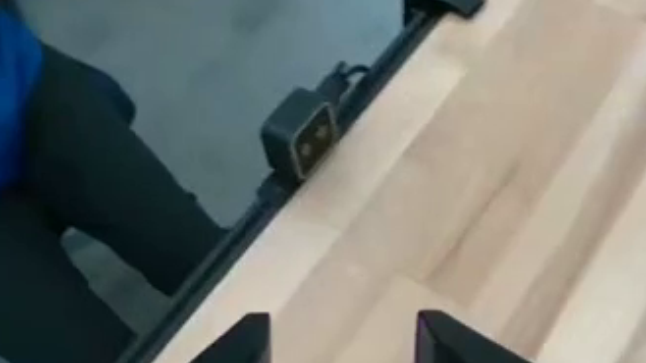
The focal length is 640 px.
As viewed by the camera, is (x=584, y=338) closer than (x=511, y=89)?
Yes

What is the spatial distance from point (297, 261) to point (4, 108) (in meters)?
0.517

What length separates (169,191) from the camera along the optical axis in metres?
0.833

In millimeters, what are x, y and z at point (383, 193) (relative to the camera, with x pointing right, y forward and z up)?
(40, 436, -9)

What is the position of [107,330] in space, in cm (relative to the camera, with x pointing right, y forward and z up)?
(-26.6, 75.0, -18.3)

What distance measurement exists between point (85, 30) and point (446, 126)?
159.3 cm

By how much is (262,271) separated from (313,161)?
0.083m

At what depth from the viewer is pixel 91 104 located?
83.1cm

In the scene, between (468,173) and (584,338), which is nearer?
(584,338)

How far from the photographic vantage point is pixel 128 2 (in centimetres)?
185.0

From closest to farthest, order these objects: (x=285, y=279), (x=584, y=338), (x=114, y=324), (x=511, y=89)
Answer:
1. (x=584, y=338)
2. (x=285, y=279)
3. (x=511, y=89)
4. (x=114, y=324)

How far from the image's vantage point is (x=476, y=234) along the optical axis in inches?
16.26

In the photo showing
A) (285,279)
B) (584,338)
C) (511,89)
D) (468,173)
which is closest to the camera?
(584,338)

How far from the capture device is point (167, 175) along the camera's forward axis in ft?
2.799

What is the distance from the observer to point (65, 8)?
1.860m

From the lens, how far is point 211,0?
1.820 meters

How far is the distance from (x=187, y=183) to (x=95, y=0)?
76.4cm

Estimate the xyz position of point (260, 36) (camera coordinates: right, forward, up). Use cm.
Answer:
(-17.1, 171.8, 38.5)

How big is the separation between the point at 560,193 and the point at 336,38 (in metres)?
1.320

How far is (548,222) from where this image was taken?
1.358 feet

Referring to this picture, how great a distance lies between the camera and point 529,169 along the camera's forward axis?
43.8 cm

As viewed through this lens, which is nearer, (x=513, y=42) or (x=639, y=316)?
(x=639, y=316)

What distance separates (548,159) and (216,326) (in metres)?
0.248
